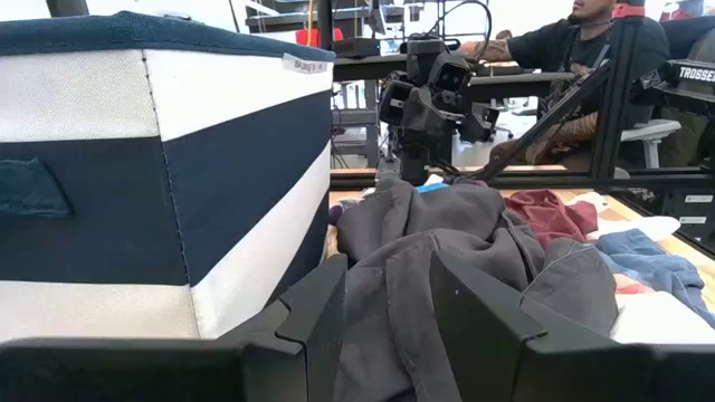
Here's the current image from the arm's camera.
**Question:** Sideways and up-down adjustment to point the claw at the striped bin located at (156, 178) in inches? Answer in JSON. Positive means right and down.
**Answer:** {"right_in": -3.4, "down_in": -0.7}

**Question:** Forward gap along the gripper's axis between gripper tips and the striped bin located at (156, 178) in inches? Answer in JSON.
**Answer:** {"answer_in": 1.3}

